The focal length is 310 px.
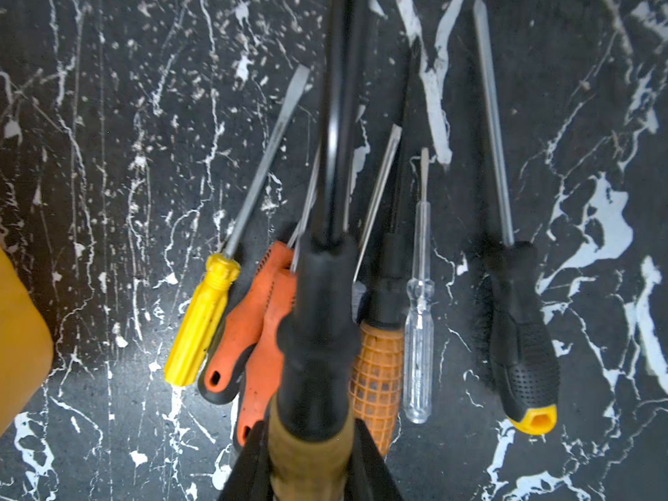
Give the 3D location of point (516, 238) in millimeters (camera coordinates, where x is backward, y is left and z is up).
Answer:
(-159, -90, 5)

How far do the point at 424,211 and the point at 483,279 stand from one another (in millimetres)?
46

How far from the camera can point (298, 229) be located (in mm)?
155

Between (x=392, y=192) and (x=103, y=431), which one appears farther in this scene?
(x=103, y=431)

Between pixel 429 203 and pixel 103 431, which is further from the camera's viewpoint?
pixel 103 431

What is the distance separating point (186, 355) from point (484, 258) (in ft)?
0.509

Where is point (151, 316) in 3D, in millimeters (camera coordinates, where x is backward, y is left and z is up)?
(-165, 104, -35)

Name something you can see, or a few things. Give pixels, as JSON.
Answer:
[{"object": "screwdriver", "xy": [322, 291]}]

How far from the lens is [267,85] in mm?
147

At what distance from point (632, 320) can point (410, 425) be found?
0.408 ft

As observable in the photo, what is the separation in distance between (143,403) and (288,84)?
188 mm

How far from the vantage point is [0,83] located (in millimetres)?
145

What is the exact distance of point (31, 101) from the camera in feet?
0.481

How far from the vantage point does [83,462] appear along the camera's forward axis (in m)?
0.182

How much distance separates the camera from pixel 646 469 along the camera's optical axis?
7.10 inches

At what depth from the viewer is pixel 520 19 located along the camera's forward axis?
0.143 meters

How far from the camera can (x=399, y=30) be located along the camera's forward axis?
143 mm
